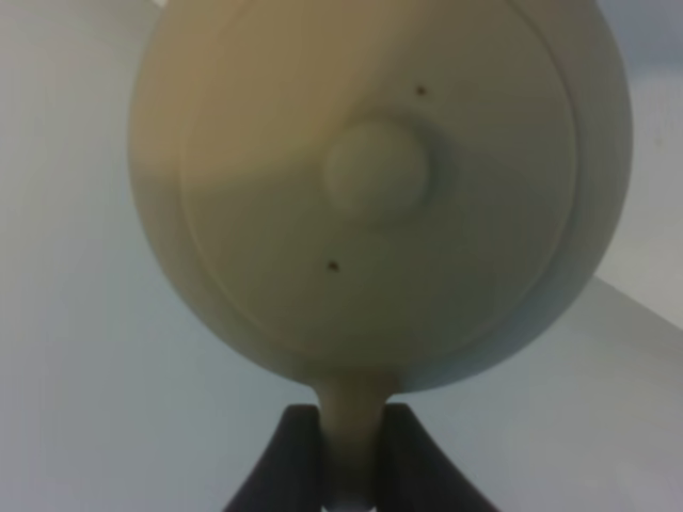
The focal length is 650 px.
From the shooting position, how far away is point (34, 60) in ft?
1.255

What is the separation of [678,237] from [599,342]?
3.38 inches

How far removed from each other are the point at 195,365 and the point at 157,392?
0.091 ft

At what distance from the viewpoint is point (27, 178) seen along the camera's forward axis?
0.379 metres

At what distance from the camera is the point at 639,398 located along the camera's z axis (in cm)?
37.8

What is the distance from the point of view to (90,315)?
387 mm

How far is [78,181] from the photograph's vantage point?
1.270 ft

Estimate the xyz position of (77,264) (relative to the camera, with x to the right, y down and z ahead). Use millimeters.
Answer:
(-156, 6, 388)

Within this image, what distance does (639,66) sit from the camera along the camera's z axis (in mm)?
247

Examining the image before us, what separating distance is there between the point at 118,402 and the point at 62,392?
0.033 m

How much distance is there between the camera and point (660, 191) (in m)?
0.303

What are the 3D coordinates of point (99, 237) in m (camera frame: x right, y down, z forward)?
(-0.144, -0.009, 0.391)

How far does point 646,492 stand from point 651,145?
0.216 m

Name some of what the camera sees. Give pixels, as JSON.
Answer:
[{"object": "teapot", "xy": [376, 172]}]

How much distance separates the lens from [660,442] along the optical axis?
1.243 ft
